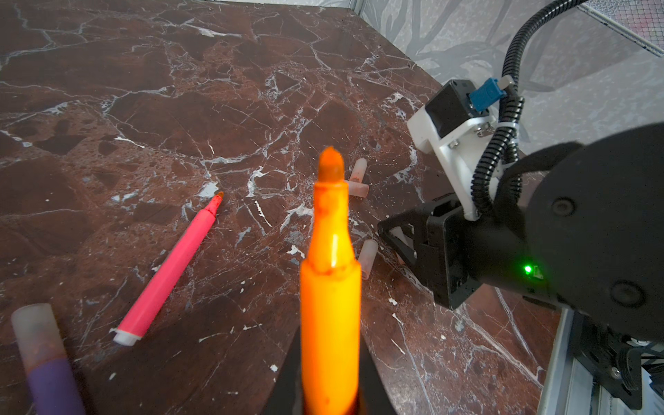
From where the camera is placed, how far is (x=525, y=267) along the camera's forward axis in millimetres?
140

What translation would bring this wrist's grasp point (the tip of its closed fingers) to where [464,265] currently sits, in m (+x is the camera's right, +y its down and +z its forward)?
(0.099, -0.011, 0.076)

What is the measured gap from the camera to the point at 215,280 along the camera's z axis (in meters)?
0.187

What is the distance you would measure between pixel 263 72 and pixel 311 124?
0.120m

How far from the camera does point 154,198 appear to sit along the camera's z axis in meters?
0.208

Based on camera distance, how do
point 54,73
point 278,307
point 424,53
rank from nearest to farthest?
1. point 278,307
2. point 54,73
3. point 424,53

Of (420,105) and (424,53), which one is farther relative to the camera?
(424,53)

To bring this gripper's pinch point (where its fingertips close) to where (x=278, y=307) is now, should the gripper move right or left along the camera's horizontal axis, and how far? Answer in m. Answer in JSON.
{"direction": "left", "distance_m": 0.042}

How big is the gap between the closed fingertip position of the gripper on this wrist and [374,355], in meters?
0.125

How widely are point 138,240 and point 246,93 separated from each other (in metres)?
0.221

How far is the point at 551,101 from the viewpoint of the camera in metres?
0.486

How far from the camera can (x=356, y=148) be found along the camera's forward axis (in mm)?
330

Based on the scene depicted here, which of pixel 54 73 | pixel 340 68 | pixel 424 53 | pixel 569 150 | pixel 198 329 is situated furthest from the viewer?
pixel 424 53

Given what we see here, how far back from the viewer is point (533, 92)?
1.641ft

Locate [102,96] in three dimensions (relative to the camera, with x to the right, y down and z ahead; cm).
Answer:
(-24.4, -11.0, 24.8)

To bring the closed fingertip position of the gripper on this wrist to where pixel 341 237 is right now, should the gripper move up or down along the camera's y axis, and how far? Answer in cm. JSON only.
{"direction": "up", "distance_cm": 4.4}

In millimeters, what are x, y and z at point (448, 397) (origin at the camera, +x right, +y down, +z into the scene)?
(98, 149, 194)

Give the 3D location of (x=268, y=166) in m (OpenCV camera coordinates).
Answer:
(-0.071, -0.042, 0.265)

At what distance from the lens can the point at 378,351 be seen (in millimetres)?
196

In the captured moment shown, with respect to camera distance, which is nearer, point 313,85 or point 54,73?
point 54,73

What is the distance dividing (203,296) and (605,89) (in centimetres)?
70.8

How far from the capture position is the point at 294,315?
191mm

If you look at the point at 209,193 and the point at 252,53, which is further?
the point at 252,53

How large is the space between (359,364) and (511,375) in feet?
0.798

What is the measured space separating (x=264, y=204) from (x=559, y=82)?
620 mm

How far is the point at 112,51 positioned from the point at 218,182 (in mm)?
228

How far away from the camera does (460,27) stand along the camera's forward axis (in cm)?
54.6
